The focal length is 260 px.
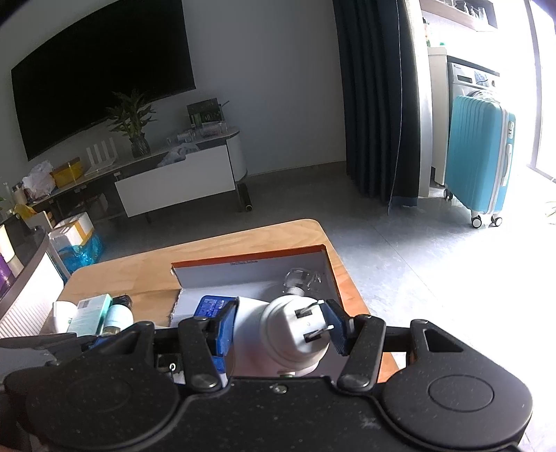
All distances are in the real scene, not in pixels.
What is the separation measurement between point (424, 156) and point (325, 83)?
74.3 cm

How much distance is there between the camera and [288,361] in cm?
11.0

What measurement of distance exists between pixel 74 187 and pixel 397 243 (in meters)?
1.714

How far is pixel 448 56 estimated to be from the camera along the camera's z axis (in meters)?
0.931

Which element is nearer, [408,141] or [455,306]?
[455,306]

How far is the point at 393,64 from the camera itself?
83.4cm

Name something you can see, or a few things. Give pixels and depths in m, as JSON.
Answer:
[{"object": "white plug adapter", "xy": [295, 335], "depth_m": 0.110}]

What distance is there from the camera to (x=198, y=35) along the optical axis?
1089 millimetres

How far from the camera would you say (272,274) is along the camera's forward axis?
368 mm

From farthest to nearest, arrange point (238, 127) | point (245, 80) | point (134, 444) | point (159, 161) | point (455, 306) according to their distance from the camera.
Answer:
point (238, 127), point (245, 80), point (159, 161), point (455, 306), point (134, 444)

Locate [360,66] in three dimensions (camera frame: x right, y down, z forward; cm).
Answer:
(40.6, -90.2, 104.3)

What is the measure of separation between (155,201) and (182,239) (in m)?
0.242

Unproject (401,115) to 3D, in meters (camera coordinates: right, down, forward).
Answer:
(0.518, -0.560, 0.931)

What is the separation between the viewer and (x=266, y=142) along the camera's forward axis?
1548 mm

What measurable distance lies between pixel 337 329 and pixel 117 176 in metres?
1.419

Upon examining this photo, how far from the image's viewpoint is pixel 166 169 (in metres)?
1.106

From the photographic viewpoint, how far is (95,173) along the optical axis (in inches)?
46.94
